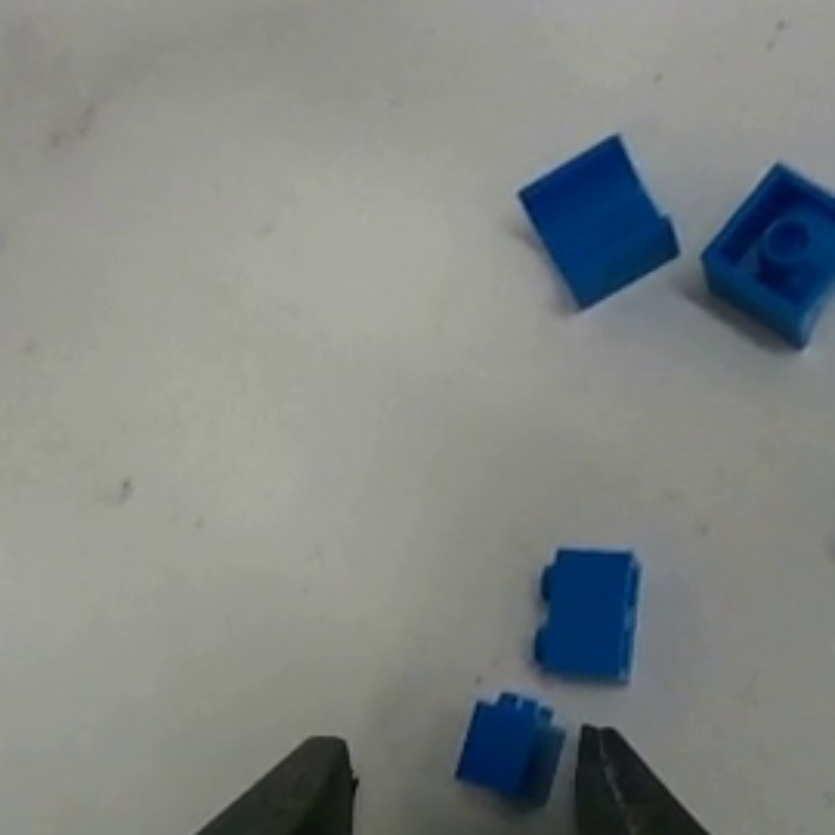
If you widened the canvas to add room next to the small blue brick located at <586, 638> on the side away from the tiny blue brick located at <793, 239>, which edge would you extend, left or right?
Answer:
left
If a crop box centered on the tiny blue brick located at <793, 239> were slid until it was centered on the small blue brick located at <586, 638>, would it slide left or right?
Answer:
left
